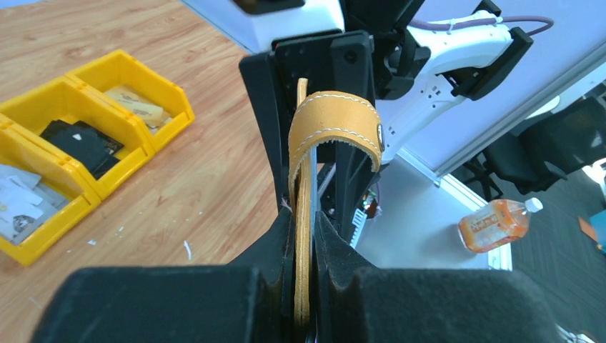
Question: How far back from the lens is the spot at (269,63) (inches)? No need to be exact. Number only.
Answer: 8

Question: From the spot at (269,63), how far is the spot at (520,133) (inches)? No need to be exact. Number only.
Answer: 112

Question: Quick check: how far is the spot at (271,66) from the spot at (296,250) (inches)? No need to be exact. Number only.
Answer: 5

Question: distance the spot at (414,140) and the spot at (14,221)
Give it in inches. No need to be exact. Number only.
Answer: 35

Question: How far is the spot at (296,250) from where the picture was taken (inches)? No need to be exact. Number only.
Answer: 4

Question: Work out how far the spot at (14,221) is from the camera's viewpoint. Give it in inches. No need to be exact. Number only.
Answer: 16

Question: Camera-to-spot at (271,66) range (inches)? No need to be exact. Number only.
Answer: 8

